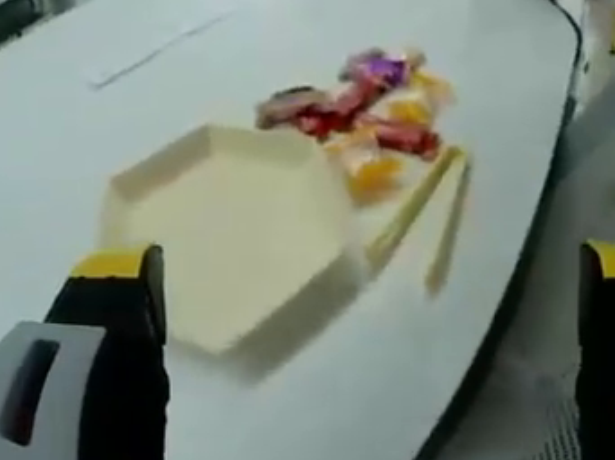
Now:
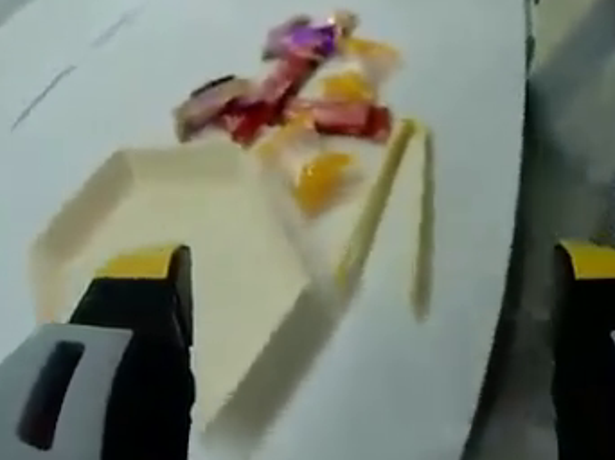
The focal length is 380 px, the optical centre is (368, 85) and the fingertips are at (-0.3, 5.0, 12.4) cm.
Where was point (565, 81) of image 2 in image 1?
[587, 138]
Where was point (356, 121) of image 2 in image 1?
[411, 140]
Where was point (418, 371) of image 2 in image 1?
[420, 339]
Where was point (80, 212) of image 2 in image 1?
[157, 166]
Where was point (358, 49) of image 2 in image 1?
[422, 83]
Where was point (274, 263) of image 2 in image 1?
[320, 234]
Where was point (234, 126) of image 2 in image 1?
[308, 127]
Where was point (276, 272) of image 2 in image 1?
[320, 241]
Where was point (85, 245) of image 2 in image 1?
[154, 193]
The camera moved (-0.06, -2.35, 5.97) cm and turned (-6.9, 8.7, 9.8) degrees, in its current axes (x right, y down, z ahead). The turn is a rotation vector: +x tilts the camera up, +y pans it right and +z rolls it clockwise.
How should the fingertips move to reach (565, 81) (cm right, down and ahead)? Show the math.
In image 1: (587, 138)
Lens distortion: too large to triangulate
Estimated depth ≈ 29.5 cm
Right of the camera ≈ 16.9 cm
Down from the camera ≈ -0.3 cm
Offset = (right, down, depth) - fingertips = (16.9, -0.3, 29.5) - (-0.3, 5.0, 12.4) = (17.2, -5.3, 17.1) cm
If I closed now, would that point be between the fingertips? no
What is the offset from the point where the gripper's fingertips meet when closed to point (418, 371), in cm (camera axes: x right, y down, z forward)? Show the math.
In image 1: (420, 339)
Lens distortion: too large to triangulate
Estimated depth ≈ 16.1 cm
Right of the camera ≈ 2.7 cm
Down from the camera ≈ 15.4 cm
Offset = (right, down, depth) - fingertips = (2.7, 15.4, 16.1) - (-0.3, 5.0, 12.4) = (3.0, 10.4, 3.7) cm
If I closed now, would that point be between the fingertips? no
